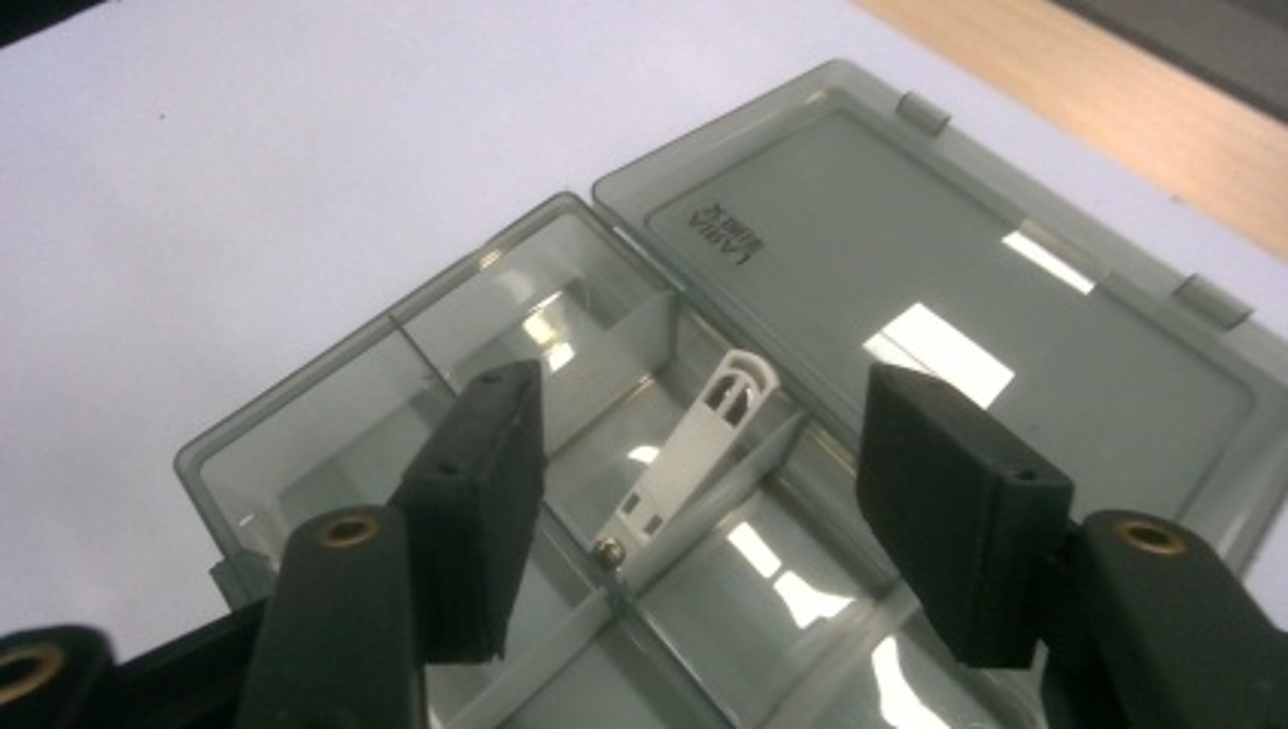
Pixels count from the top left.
Tell me how wide the white nail clipper is.
(A) 28 millimetres (B) 14 millimetres
(B) 14 millimetres
What's the physical length of the white nail clipper?
(A) 68 millimetres (B) 118 millimetres (C) 39 millimetres
(A) 68 millimetres
Find the depth of the white nail clipper.
(A) 234 millimetres (B) 166 millimetres
(B) 166 millimetres
